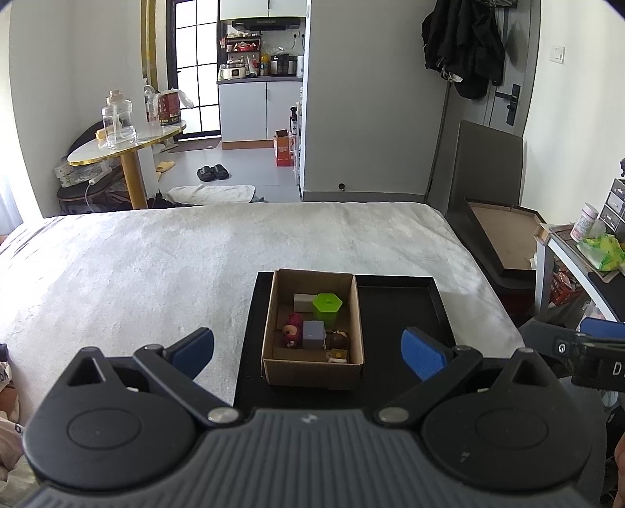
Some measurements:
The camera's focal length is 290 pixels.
measured distance the spot at column 471, row 231 to the spot at column 79, row 281 (centimetres) ... 126
d(the spot at column 124, row 61, the spot at column 222, row 356) (centimetres) ... 188
farther from lens, the spot at column 79, row 281 or the spot at column 222, row 356 ... spot at column 79, row 281
camera distance the spot at column 124, row 61 minus the spot at column 311, row 369 (centimetres) ... 82
